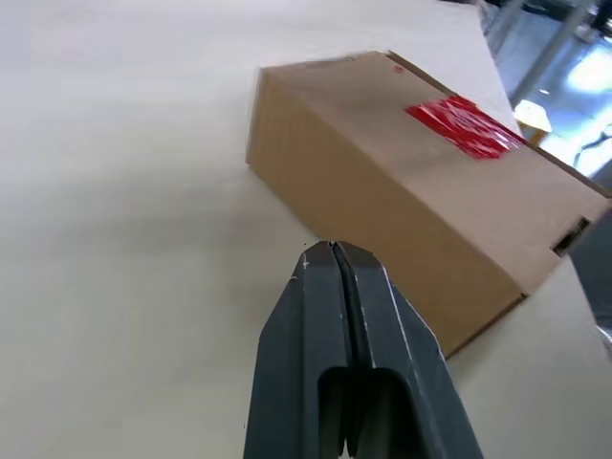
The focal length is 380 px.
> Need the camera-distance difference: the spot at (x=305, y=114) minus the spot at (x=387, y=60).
Around -5.3 cm
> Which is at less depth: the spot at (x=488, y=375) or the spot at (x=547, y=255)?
The spot at (x=547, y=255)
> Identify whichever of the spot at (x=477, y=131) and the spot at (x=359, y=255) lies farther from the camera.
The spot at (x=477, y=131)
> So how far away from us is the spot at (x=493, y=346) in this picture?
Around 16.5 cm
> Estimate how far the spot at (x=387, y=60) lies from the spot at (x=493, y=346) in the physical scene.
Around 16.1 cm
